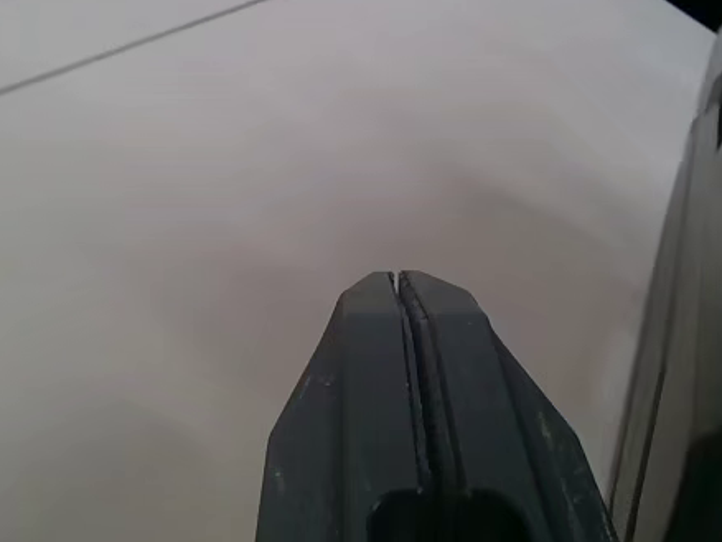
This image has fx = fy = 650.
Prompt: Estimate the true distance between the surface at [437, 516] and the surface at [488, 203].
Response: ~6.6 inches

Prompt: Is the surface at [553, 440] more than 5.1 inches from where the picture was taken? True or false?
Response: false

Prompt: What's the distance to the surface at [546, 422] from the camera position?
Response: Roughly 2.6 inches from the viewpoint.

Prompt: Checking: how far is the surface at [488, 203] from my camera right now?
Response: 8.5 inches from the camera.

